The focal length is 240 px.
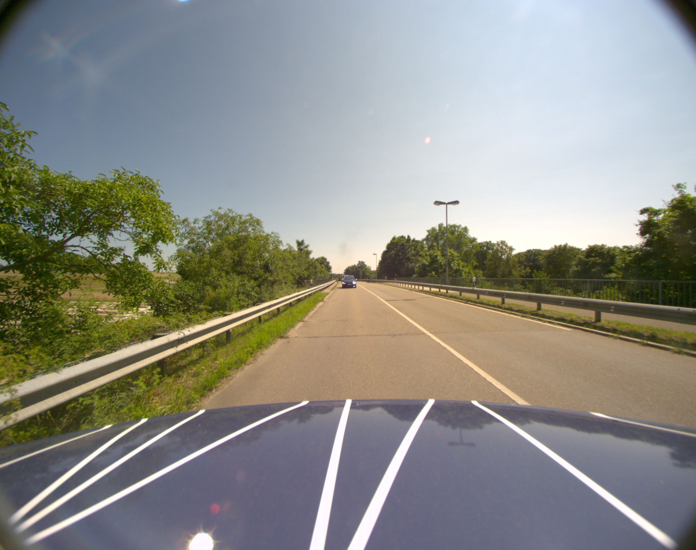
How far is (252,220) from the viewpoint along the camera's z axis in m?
19.1

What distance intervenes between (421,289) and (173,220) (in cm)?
1683

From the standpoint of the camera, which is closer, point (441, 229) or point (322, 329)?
point (322, 329)

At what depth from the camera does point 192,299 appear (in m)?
12.1

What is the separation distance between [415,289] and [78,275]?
718 inches

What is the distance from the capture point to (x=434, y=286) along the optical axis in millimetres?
19455

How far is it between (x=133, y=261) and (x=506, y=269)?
246 feet

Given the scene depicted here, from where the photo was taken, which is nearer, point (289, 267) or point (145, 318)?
point (289, 267)

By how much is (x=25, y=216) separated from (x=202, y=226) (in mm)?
15381

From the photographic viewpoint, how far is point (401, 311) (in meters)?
8.99

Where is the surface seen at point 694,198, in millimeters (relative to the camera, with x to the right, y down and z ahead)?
(12105, -2790, 8572)

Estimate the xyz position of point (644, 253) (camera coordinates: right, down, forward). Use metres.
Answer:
(12.09, -1.01, 10.02)

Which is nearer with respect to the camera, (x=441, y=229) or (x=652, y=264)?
(x=652, y=264)

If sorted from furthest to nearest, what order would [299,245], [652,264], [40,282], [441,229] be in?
1. [441,229]
2. [299,245]
3. [652,264]
4. [40,282]

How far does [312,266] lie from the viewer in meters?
30.5

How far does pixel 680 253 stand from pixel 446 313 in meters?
9.09

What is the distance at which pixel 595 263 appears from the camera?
133ft

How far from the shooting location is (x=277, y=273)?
15803 mm

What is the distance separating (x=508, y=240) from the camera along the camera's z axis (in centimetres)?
6735

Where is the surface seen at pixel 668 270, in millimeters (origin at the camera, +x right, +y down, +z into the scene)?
(11784, -289, 9025)

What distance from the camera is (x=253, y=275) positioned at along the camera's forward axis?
15.7 metres

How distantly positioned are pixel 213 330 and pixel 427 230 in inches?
3056

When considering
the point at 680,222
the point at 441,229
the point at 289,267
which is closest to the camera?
the point at 680,222
